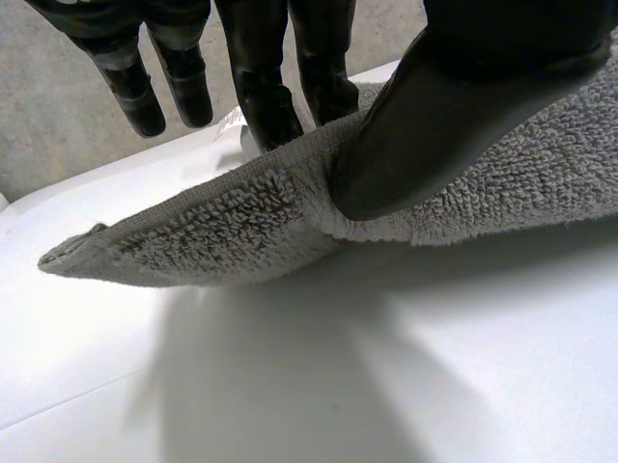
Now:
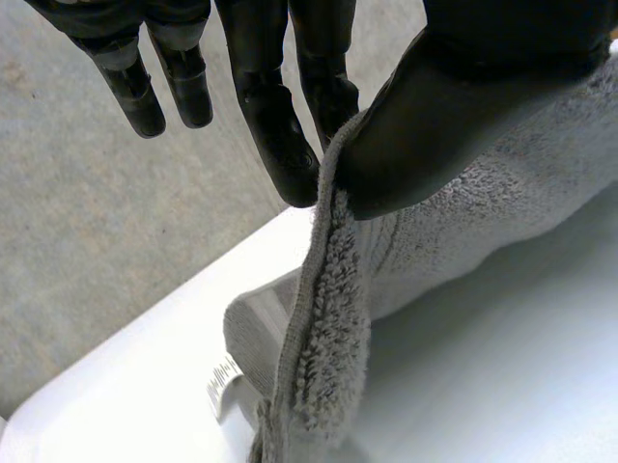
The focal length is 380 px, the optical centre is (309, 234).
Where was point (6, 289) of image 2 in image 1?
[23, 72]
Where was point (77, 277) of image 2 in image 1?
[98, 83]
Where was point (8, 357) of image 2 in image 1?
[19, 145]
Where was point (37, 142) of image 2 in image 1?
out of view
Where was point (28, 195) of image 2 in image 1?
out of view
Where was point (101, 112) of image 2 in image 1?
out of view
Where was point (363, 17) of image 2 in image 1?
out of view
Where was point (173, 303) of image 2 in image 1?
[189, 141]
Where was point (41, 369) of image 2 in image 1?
[49, 168]
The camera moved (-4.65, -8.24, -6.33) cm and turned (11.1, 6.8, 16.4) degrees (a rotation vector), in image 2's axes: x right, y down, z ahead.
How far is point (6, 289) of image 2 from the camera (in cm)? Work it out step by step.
Match in image 1: (23, 72)
Lens distortion: small
Without the rotation = (23, 72) rotated by (-11.1, -6.8, -16.4) degrees = (-67, 237)
Disparity in x = -67 - 6 = -73 px
Pixels from centre = -67 - 309 = -376 px
Depth = (focal length × move right - pixels from centre × move ahead) / disparity = (380 × (-4.65) - (-376) × (-6.33)) / (-73) = (-1767 - 2380.08) / (-73) = -4147.08 / (-73) = 56.8 cm
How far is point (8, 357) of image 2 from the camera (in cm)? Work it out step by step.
Match in image 1: (19, 145)
Lens distortion: small
Without the rotation = (19, 145) rotated by (-11.1, -6.8, -16.4) degrees = (-62, 314)
Disparity in x = -62 - 8 = -70 px
Pixels from centre = -62 - 309 = -371 px
Depth = (focal length × move right - pixels from centre × move ahead) / disparity = (380 × (-4.65) - (-371) × (-6.33)) / (-70) = (-1767 - 2348.43) / (-70) = -4115.43 / (-70) = 58.8 cm
